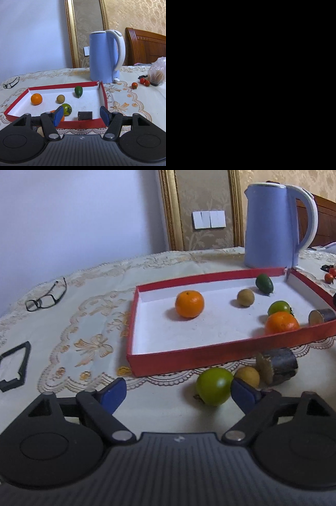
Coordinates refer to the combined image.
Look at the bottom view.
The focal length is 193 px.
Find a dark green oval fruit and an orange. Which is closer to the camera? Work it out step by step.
Dark green oval fruit: pixel (264, 283), depth ≈ 32.1 cm
Orange: pixel (190, 304), depth ≈ 27.3 cm
Depths: 27.3 < 32.1
Closer to the camera: orange
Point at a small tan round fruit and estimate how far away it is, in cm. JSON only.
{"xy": [245, 297], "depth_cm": 29.1}
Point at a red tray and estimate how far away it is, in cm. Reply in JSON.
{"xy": [210, 355], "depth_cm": 19.9}
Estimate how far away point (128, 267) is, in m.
0.573
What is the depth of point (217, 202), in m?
0.797
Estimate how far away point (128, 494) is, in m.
0.035
